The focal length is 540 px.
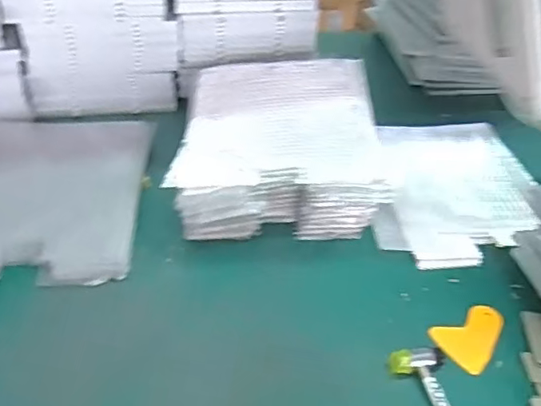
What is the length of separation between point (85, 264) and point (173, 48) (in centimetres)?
44.1

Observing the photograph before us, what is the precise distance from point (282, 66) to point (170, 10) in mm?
220

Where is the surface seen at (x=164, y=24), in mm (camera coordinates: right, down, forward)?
(-182, -306, 920)

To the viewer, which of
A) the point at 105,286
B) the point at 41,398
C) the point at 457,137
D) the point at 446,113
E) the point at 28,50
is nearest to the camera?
the point at 41,398

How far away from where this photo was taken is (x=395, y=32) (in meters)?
1.141

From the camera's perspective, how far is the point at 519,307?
687 mm

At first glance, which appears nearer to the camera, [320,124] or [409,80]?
[320,124]

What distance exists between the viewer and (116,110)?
1006 mm

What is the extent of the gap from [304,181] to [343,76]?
0.845ft

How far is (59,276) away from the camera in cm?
67.5

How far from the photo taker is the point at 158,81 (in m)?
0.988

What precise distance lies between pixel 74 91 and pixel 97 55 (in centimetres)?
8.2

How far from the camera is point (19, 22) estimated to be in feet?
2.804

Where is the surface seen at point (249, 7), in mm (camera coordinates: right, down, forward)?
(-37, -346, 953)

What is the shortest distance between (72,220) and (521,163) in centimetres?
72.1

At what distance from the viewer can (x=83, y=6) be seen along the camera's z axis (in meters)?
0.864

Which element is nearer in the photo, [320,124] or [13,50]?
[320,124]

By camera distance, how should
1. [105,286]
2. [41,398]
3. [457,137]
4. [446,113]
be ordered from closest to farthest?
[41,398], [105,286], [457,137], [446,113]

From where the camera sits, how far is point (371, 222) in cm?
76.9

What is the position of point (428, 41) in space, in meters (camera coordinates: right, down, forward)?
(0.315, -0.321, 1.071)

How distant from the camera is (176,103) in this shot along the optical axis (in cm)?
102.6

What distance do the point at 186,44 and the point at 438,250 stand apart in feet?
1.815

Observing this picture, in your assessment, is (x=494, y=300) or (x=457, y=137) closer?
(x=494, y=300)
